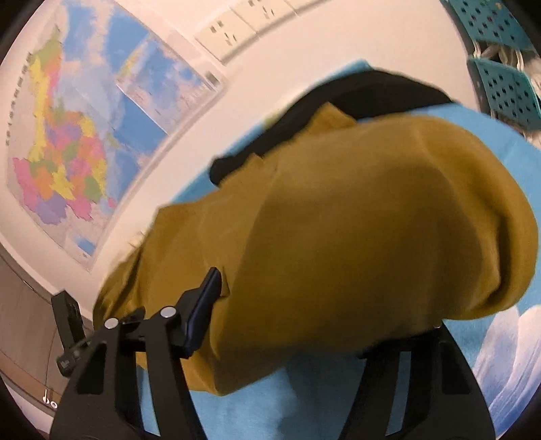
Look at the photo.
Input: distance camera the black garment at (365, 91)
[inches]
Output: 9in
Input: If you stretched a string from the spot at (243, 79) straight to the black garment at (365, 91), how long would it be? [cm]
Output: 24cm
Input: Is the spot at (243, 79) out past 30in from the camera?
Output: no
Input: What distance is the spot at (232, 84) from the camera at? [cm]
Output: 34cm
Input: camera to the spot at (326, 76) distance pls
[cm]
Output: 34cm
